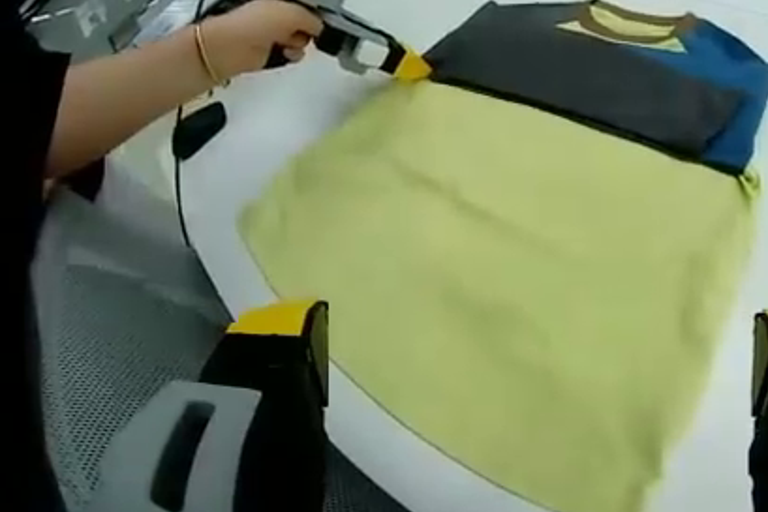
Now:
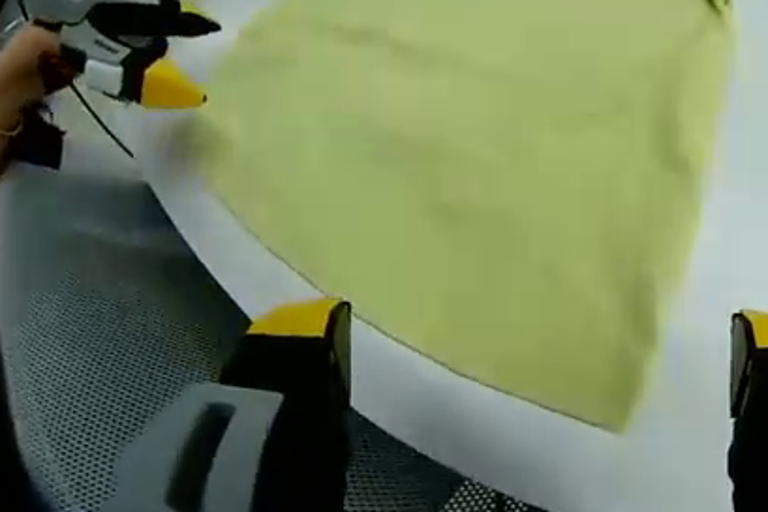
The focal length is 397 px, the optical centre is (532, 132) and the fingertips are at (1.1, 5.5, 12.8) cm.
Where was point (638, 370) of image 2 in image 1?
[642, 493]
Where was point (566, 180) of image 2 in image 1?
[599, 344]
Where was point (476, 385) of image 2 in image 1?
[503, 492]
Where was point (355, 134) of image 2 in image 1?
[409, 269]
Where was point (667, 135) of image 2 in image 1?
[689, 314]
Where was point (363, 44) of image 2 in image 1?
[422, 187]
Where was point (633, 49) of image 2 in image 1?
[670, 232]
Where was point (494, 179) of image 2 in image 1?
[537, 335]
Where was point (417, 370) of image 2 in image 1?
[455, 476]
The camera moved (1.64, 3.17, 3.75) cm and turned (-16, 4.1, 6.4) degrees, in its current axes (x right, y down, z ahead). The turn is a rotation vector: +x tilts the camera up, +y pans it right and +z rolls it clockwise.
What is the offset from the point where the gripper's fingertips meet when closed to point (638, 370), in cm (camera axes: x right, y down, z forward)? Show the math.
Same point in image 1: (642, 493)
Lens distortion: too large to triangulate
Estimated depth ≈ 12.8 cm
Right of the camera ≈ 4.0 cm
Down from the camera ≈ 9.2 cm
From the fingertips = (right, down, depth) - fingertips = (4.0, 9.2, 12.8) - (1.1, 5.5, 12.8) = (2.9, 3.7, 0.0) cm
Between the fingers? no
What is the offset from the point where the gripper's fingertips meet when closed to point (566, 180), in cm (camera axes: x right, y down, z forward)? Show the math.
Same point in image 1: (599, 344)
Lens distortion: too large to triangulate
Estimated depth ≈ 17.2 cm
Right of the camera = (x - centre x) * depth / focal length = (566 - 532) * 17.2 / 397 = 1.5 cm
Down from the camera = (y - centre y) * depth / focal length = (180 - 132) * 17.2 / 397 = 2.1 cm
From the fingertips = (right, down, depth) - fingertips = (1.5, 2.1, 17.2) - (1.1, 5.5, 12.8) = (0.4, -3.4, 4.4) cm
Between the fingers? no
